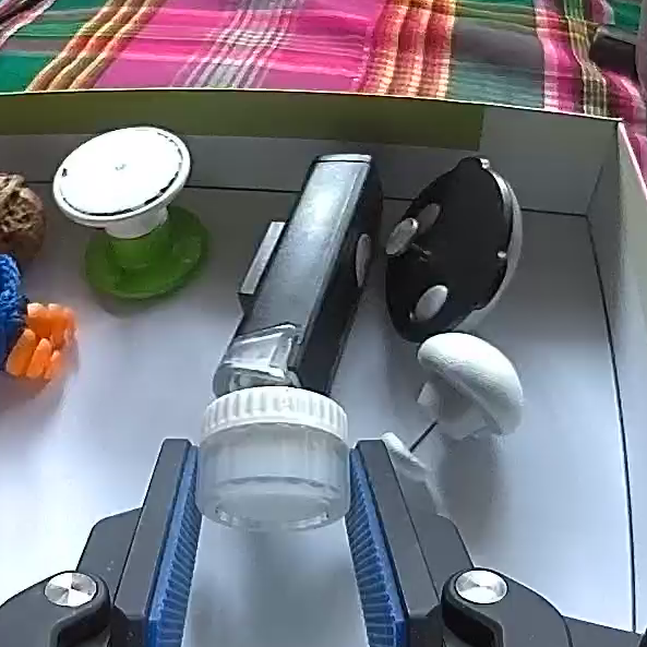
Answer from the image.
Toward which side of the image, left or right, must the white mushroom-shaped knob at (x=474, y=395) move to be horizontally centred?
Left.

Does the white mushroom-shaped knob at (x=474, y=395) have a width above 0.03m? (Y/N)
N.

